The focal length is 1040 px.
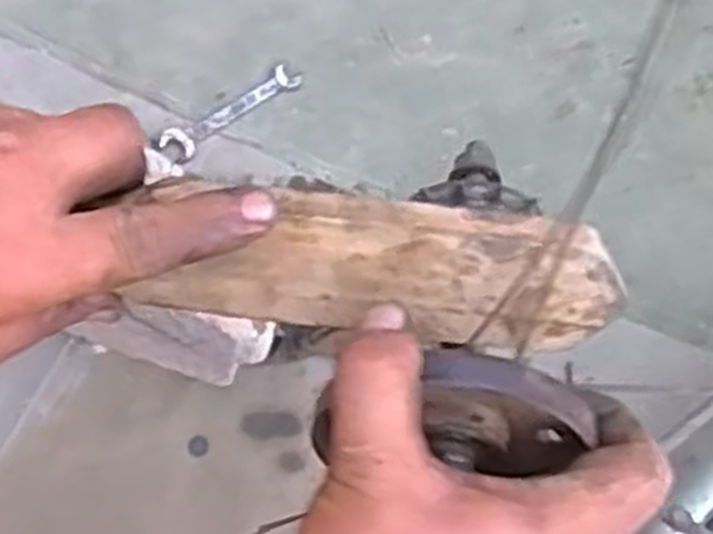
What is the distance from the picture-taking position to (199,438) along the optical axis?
840 mm

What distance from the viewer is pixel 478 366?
30.9 cm

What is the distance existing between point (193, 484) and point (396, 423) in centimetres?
56.4

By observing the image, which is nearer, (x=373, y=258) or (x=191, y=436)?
(x=373, y=258)

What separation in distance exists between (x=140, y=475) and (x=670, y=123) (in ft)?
1.92

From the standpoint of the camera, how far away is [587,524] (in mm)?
303

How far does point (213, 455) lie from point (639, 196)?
0.45 m

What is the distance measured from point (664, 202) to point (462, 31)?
24.7 cm

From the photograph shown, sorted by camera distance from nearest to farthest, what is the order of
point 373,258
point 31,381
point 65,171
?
point 65,171, point 373,258, point 31,381

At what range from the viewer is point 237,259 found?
32.9 cm

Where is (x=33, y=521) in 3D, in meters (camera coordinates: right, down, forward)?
(-0.255, 0.201, 0.781)

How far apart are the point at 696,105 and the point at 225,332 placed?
0.53m

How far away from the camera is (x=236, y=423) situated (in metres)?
0.85

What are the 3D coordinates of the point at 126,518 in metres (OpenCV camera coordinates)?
(-0.182, 0.200, 0.797)

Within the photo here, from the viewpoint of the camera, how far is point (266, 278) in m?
0.33

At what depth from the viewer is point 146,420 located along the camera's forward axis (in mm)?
834

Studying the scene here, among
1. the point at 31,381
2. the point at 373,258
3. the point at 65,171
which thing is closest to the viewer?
the point at 65,171

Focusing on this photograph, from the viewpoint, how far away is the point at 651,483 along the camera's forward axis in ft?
1.04

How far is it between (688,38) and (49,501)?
0.73 m

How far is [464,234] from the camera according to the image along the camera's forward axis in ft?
1.07

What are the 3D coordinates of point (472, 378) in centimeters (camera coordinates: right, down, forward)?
(3.3, 3.3, 30.8)

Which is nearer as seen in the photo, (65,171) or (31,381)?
(65,171)
